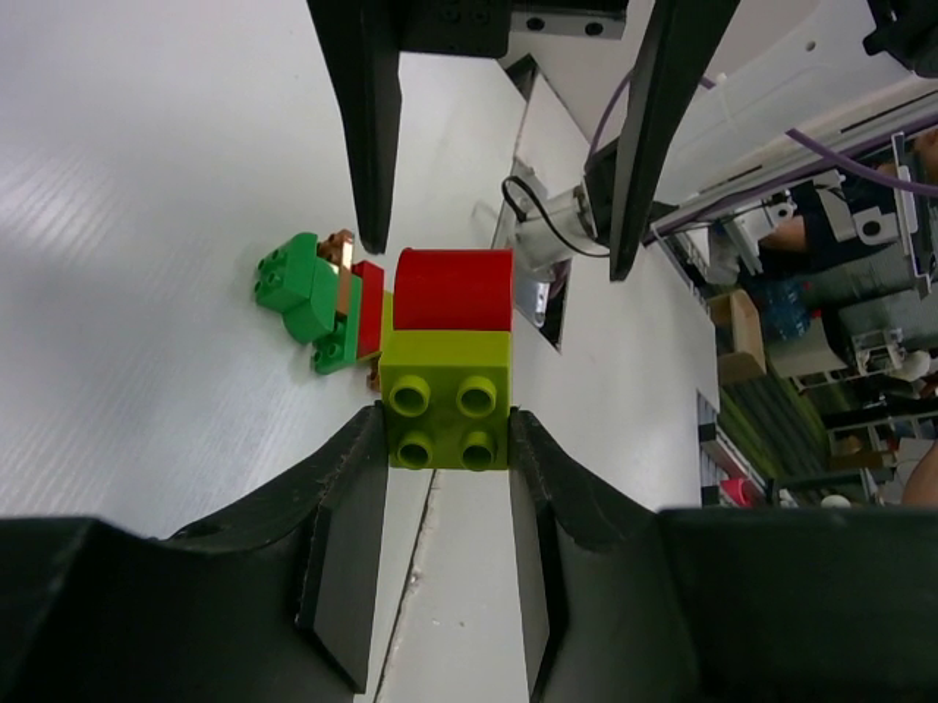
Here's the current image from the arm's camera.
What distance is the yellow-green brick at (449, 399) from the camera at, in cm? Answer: 14.0 cm
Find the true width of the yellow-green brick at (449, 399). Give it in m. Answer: 0.031 m
